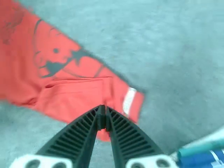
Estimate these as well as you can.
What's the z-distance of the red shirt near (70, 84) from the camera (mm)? 272
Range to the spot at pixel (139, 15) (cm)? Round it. 28
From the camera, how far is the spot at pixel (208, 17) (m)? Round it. 0.29
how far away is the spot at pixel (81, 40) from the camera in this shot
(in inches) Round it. 11
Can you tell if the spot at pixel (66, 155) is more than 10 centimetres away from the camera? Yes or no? no
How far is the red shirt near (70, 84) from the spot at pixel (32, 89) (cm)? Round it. 6
